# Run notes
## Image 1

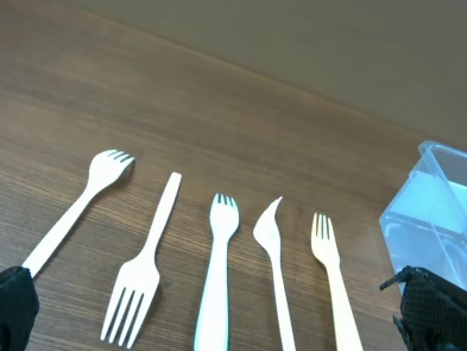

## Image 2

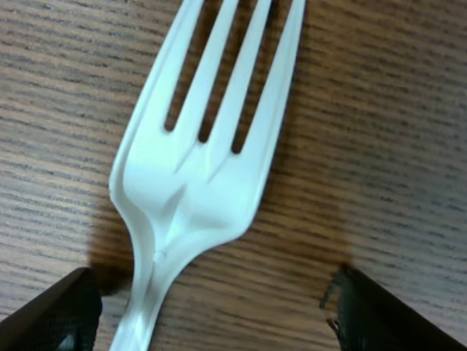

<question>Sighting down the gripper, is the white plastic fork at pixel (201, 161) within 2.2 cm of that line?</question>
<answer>Nope</answer>
